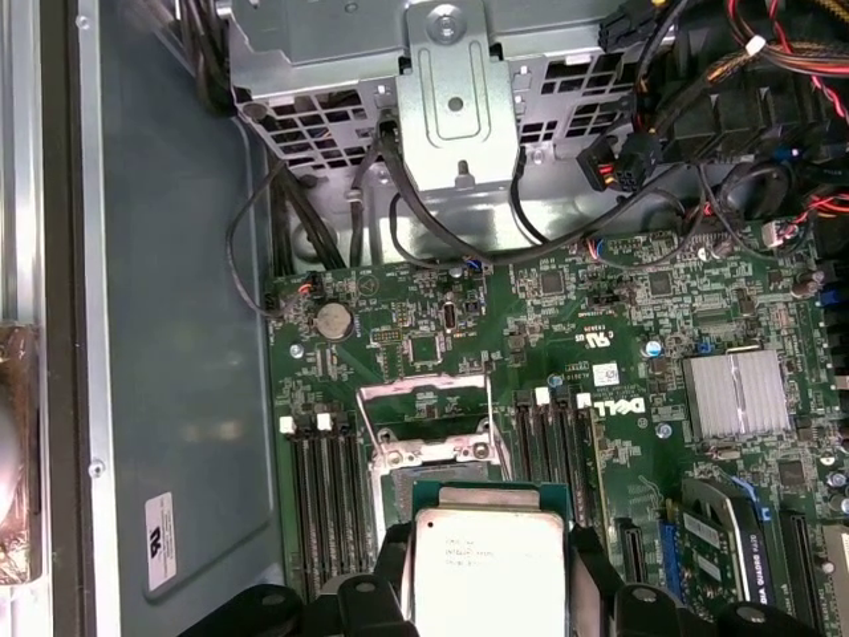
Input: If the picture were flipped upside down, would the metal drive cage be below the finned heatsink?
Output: yes
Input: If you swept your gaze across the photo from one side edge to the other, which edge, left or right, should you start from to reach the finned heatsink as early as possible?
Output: right
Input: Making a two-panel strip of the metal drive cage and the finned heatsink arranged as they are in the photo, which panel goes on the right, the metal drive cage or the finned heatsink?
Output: the finned heatsink
